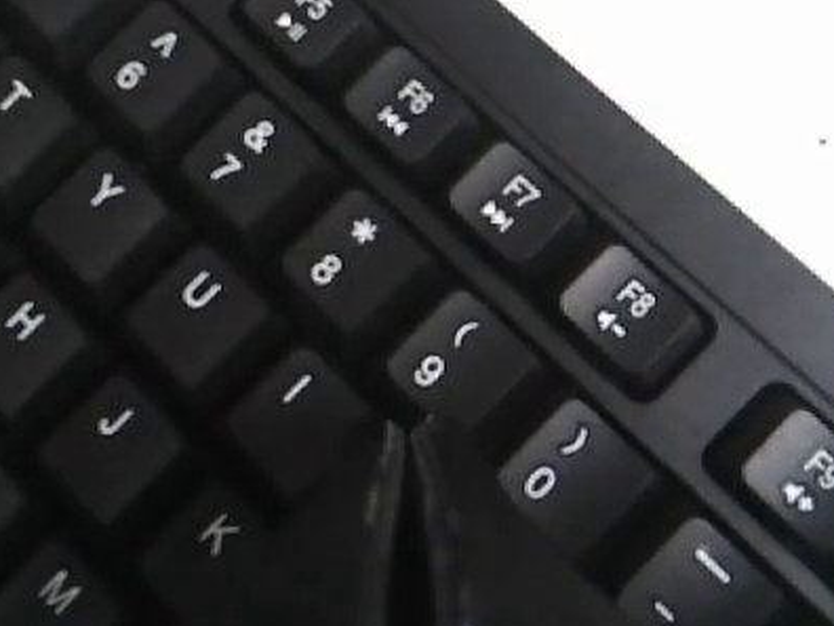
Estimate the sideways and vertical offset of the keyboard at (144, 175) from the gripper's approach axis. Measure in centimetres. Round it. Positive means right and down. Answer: [-3, -4]
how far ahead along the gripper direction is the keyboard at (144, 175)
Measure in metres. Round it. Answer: 0.03
